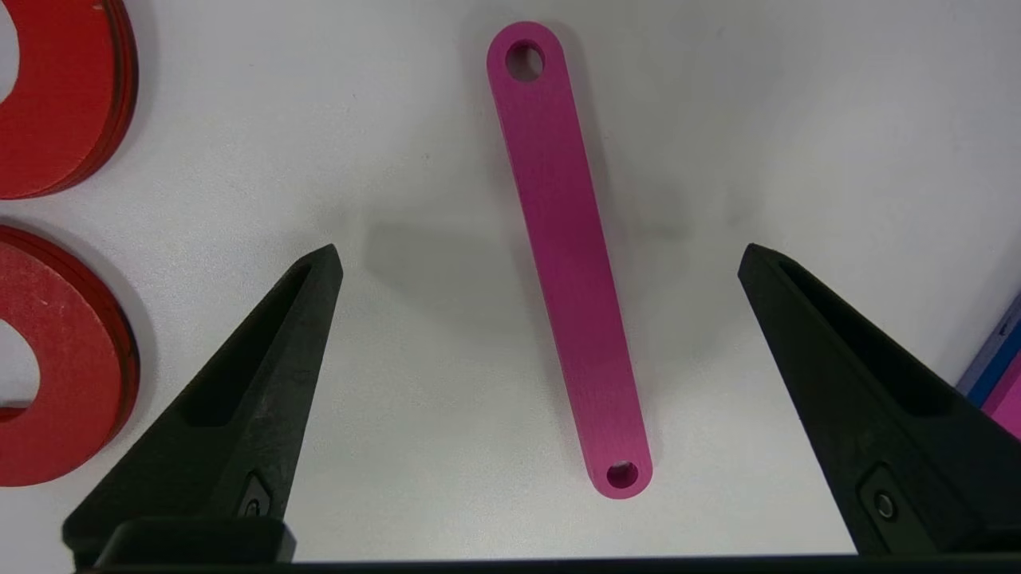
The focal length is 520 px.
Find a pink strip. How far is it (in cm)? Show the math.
Position in the image: (537, 112)
Endpoints: (536, 268), (606, 252)
Span in the image = √((606 − 536)² + (268 − 252)²) = 72 px
Physical span ≈ 1.8 cm
Distance = focal length × physical span / span in the image = 520 × 1.8 / 72 = 13.0 cm
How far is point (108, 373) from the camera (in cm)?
13.3
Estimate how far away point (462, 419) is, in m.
0.15
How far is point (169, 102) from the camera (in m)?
0.12
